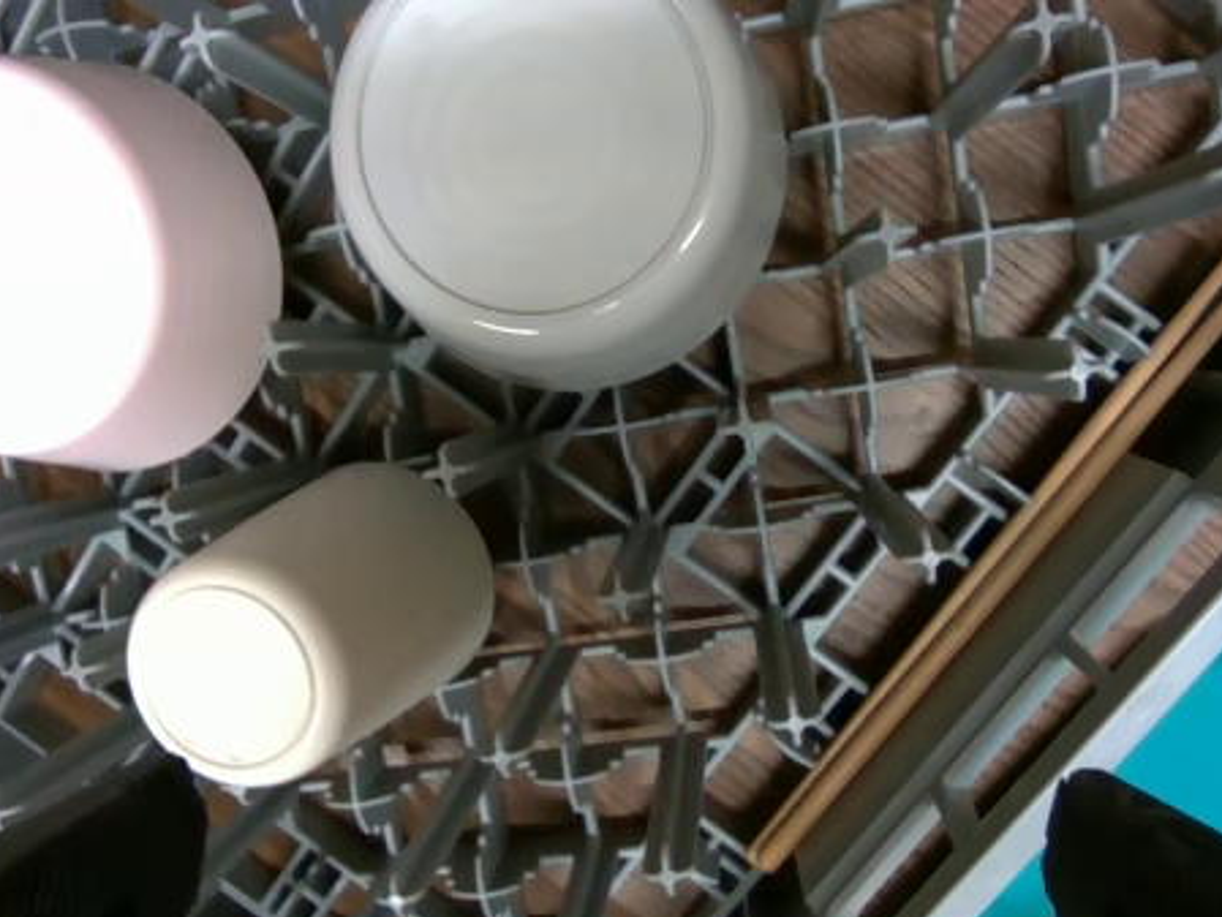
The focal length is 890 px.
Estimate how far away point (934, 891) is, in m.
0.213
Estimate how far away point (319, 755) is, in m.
0.208
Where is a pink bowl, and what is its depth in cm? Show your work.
Pixel: (42, 259)
Edges: (16, 456), (65, 62)
Span in pixels = sqrt((65 - 16)**2 + (456 - 62)**2) = 397 px
True span ~ 10.1 cm
Depth = focal length * true span / span in pixels = 890 * 10.1 / 397 = 22.6 cm
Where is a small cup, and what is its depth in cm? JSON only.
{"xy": [308, 654], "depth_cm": 19.9}
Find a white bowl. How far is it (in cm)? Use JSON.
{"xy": [559, 178], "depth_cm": 20.0}
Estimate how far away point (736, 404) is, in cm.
28.5
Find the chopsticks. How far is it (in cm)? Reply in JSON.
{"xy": [1035, 531], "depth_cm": 27.4}
